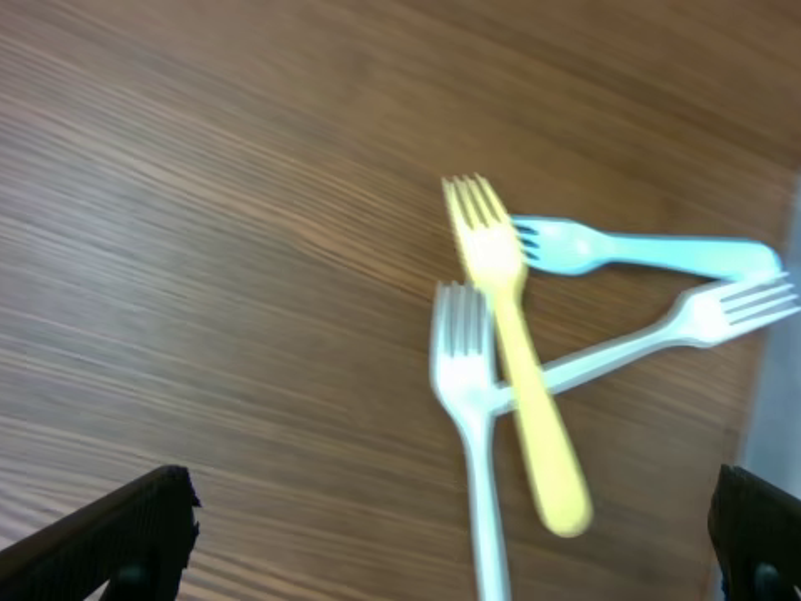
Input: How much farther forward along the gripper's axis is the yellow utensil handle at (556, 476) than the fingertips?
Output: 10.2 cm or so.
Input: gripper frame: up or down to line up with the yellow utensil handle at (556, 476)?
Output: Move the gripper down.
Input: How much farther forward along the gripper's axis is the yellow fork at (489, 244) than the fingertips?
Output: 14.8 cm or so.
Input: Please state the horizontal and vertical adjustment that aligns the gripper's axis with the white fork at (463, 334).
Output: Go 0.4 cm right and 4.6 cm down.
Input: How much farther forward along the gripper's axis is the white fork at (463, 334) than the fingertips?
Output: 13.7 cm or so.
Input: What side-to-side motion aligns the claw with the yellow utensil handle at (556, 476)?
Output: Approximately 4.3 cm right.
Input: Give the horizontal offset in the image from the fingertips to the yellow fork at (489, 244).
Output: It comes to 1.5 cm right.
